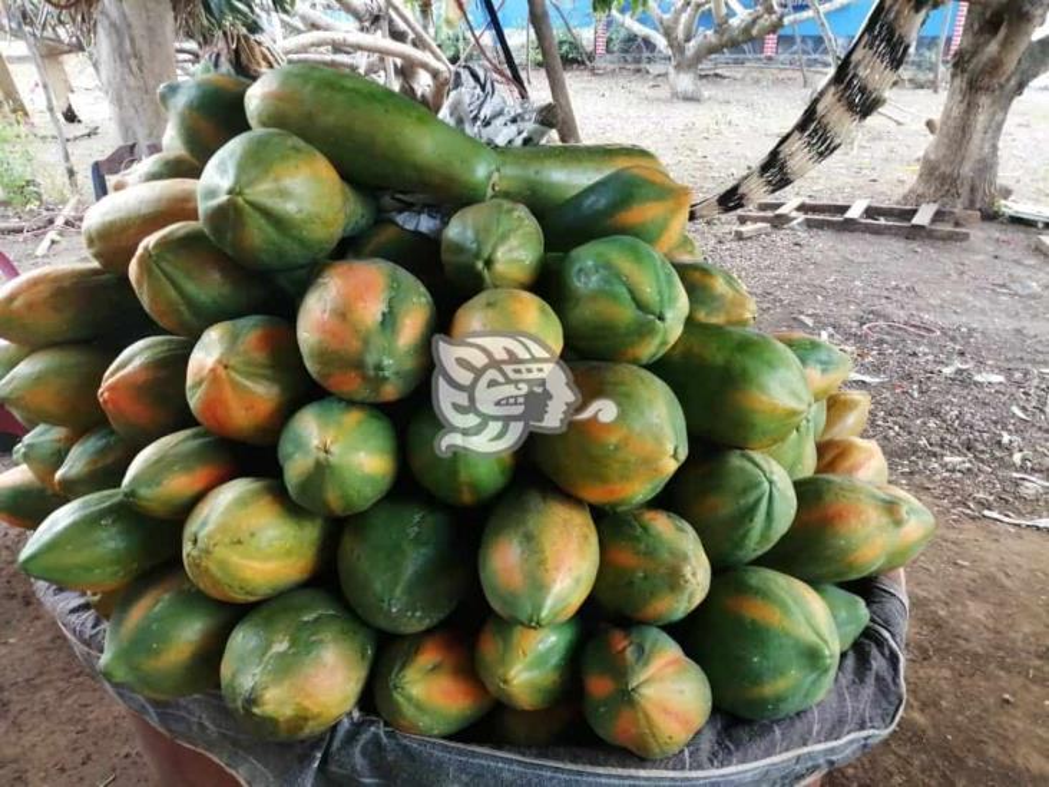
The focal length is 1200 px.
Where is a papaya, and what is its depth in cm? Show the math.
Position in the image: (370, 132)
Opposite edges: (255, 83), (490, 184)
Size in the image = √((490 - 255)² + (184 - 83)²) = 256 px
Physical size ≈ 28.8 cm
Depth = focal length × physical size / size in the image = 1200 × 28.8 / 256 = 135.0 cm
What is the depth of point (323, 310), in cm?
121.3
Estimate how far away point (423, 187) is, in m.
1.37
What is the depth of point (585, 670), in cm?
122.6
